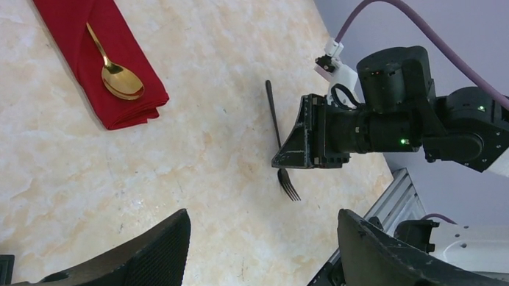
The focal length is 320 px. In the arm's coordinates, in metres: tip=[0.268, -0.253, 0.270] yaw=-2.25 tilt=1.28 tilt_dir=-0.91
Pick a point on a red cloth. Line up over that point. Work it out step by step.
Red cloth: at (112, 110)
Where the gripper would land: (115, 255)
Offset right in the picture: about -0.031 m
Offset up in the picture: about 0.153 m
Picture right, in the arm's axes = (cos(yaw), sin(yaw)) = (cos(-2.25), sin(-2.25)) = (-0.628, -0.778)
Picture up, in the arm's axes = (-sin(yaw), cos(yaw)) = (0.778, -0.628)
Move = offset right * picture right + offset up * picture up = -0.031 * (-0.628, -0.778) + 0.153 * (0.778, -0.628) = (0.139, -0.072) m
Goal = tip + move = (0.268, -0.253) + (0.139, -0.072) = (0.407, -0.325) m
Length of the move = sqrt(0.139^2 + (-0.072)^2) = 0.157 m
Lined up before moving (within 0.02 m)? 0.157 >= 0.02, so no
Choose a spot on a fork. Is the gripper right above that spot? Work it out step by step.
Fork: at (283, 176)
Where the gripper would land: (115, 255)
Offset right in the picture: about 0.239 m
Offset up in the picture: about 0.139 m
Picture right, in the arm's axes = (cos(yaw), sin(yaw)) = (cos(-2.25), sin(-2.25)) = (-0.628, -0.778)
Picture up, in the arm's axes = (-sin(yaw), cos(yaw)) = (0.778, -0.628)
Move = offset right * picture right + offset up * picture up = 0.239 * (-0.628, -0.778) + 0.139 * (0.778, -0.628) = (-0.042, -0.273) m
Goal = tip + move = (0.268, -0.253) + (-0.042, -0.273) = (0.226, -0.526) m
Length of the move = sqrt((-0.042)^2 + (-0.273)^2) = 0.276 m
Lined up (within 0.02 m)? 0.276 >= 0.02, so no
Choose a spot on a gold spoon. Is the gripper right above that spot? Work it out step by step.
Gold spoon: at (123, 84)
Where the gripper would land: (115, 255)
Offset right in the picture: about -0.029 m (measured parallel to the ground, though from here the point appears right of the landing spot)
Offset up in the picture: about 0.182 m
Picture right, in the arm's axes = (cos(yaw), sin(yaw)) = (cos(-2.25), sin(-2.25)) = (-0.628, -0.778)
Picture up, in the arm's axes = (-sin(yaw), cos(yaw)) = (0.778, -0.628)
Move = offset right * picture right + offset up * picture up = -0.029 * (-0.628, -0.778) + 0.182 * (0.778, -0.628) = (0.160, -0.092) m
Goal = tip + move = (0.268, -0.253) + (0.160, -0.092) = (0.428, -0.345) m
Length of the move = sqrt(0.160^2 + (-0.092)^2) = 0.185 m
Lined up (within 0.02 m)? 0.185 >= 0.02, so no
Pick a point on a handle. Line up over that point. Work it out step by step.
Handle: at (268, 84)
Where the gripper would land: (115, 255)
Offset right in the picture: about 0.203 m
Offset up in the picture: about 0.299 m
Picture right, in the arm's axes = (cos(yaw), sin(yaw)) = (cos(-2.25), sin(-2.25)) = (-0.628, -0.778)
Picture up, in the arm's axes = (-sin(yaw), cos(yaw)) = (0.778, -0.628)
Move = offset right * picture right + offset up * picture up = 0.203 * (-0.628, -0.778) + 0.299 * (0.778, -0.628) = (0.105, -0.346) m
Goal = tip + move = (0.268, -0.253) + (0.105, -0.346) = (0.373, -0.599) m
Length of the move = sqrt(0.105^2 + (-0.346)^2) = 0.362 m
Lined up before moving (within 0.02 m)? 0.362 >= 0.02, so no
